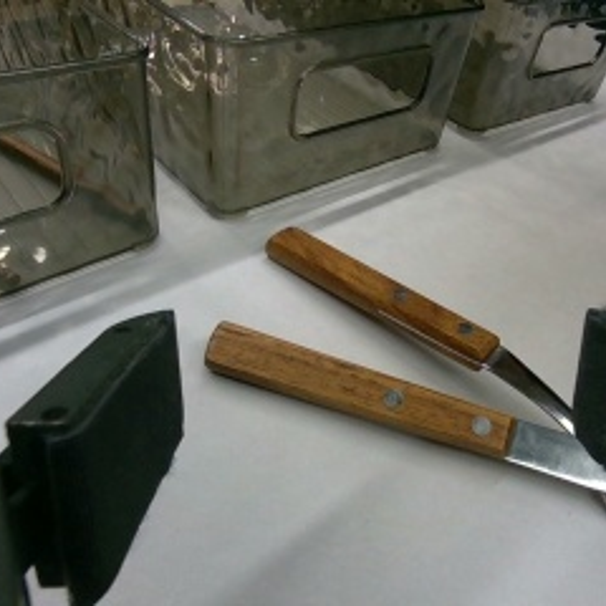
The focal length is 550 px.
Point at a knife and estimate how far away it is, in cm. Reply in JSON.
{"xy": [256, 359], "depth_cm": 17.4}
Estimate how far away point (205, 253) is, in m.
0.222
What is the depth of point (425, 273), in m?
0.233
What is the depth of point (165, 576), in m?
0.133
